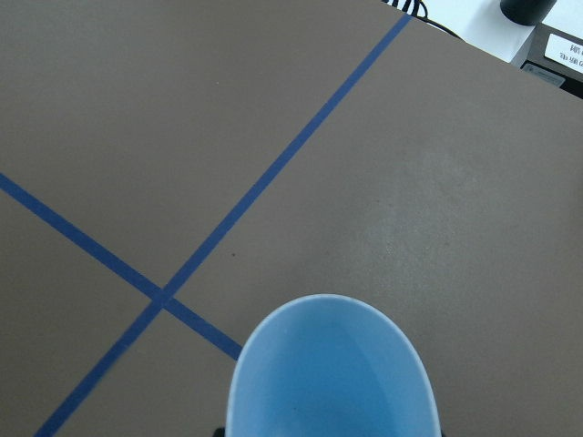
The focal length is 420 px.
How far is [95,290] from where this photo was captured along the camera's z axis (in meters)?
0.30

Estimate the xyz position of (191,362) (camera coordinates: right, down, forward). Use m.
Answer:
(-0.068, 0.100, 0.288)

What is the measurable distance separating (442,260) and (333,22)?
28.1 cm

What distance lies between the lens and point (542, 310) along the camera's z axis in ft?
1.06

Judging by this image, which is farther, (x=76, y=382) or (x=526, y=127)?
(x=526, y=127)

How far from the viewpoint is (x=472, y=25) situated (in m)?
0.62

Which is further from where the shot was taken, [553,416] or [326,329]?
[553,416]

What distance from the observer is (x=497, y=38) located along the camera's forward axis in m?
0.61

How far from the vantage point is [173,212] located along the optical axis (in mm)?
337

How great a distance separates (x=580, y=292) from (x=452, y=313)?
0.363 feet

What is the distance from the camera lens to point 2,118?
36.4 cm

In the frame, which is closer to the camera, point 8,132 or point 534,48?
point 8,132

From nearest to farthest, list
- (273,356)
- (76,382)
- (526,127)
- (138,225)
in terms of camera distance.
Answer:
1. (273,356)
2. (76,382)
3. (138,225)
4. (526,127)

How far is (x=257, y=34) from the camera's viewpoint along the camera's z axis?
1.426ft

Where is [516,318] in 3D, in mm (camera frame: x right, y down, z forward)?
(171, 77, 320)

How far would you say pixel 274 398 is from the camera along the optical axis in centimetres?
18.1

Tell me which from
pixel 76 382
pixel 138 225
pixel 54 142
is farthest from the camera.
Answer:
pixel 54 142

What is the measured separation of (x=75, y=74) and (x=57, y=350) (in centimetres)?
25.3

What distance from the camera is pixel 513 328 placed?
0.32 m

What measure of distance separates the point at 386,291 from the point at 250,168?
0.496ft

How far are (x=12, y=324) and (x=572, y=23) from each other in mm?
809

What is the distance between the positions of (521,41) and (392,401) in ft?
2.08

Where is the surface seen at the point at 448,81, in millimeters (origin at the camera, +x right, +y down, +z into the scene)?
(159, -137, 426)
